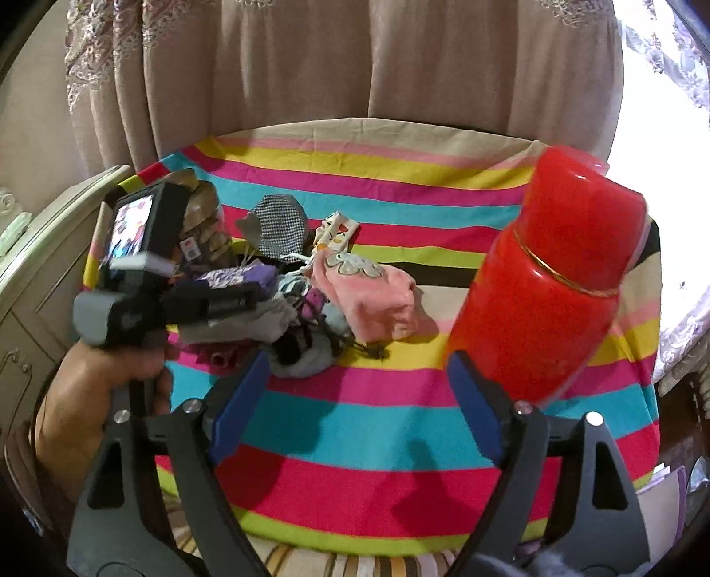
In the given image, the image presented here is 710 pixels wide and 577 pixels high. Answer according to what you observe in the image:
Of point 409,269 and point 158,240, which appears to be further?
point 409,269

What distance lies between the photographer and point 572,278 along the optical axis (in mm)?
121

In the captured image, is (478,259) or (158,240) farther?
(478,259)

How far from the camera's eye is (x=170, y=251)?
0.15 meters

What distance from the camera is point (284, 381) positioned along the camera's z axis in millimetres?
260

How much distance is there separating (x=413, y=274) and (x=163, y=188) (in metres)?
0.32

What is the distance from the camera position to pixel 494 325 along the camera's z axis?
0.17m

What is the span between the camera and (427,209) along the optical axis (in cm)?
49.3

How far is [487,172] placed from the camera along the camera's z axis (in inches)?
18.82

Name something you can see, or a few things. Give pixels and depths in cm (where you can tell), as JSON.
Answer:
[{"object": "striped tablecloth", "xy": [377, 422], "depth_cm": 22.5}, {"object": "tall red flask", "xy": [555, 289], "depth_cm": 12.7}, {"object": "white cabinet", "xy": [45, 249]}]

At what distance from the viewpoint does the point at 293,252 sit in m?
0.37

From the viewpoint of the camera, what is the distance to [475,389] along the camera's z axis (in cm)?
8.6

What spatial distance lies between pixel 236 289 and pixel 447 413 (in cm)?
21.5

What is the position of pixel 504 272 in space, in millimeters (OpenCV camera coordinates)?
(94, -3, 159)

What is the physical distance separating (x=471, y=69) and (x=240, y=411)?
0.56 metres

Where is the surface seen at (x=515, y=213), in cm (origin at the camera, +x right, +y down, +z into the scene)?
(30.0, -12.1, 45.3)

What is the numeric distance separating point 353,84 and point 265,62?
179mm

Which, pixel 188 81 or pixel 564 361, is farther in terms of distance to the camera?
pixel 188 81
